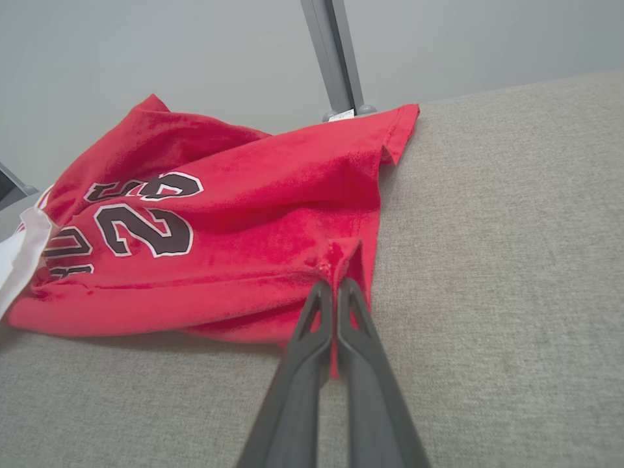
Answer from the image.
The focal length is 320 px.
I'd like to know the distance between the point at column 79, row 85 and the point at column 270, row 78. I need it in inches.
around 17 in

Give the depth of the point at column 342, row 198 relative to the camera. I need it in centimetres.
around 20 cm

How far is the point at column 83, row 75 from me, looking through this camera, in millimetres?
around 692 mm

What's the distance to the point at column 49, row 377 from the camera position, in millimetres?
around 186 mm

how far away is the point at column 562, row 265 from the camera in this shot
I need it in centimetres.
around 14 cm

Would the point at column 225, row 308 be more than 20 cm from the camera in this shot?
nope

